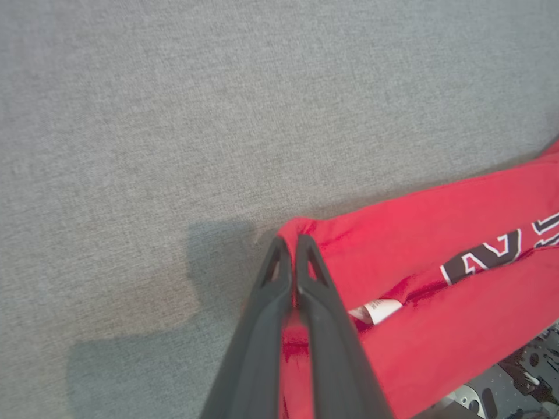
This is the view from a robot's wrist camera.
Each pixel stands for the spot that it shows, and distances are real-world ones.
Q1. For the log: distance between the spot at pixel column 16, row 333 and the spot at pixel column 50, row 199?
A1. My estimate is 6.8 cm.

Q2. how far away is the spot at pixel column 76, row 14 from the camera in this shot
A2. About 16.0 cm from the camera.

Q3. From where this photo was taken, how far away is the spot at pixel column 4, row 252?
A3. The spot at pixel column 4, row 252 sits about 14.5 cm away.

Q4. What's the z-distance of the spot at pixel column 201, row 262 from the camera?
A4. That's 16.0 cm.

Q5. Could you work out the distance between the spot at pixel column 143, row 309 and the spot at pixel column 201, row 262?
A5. Approximately 3.7 cm.

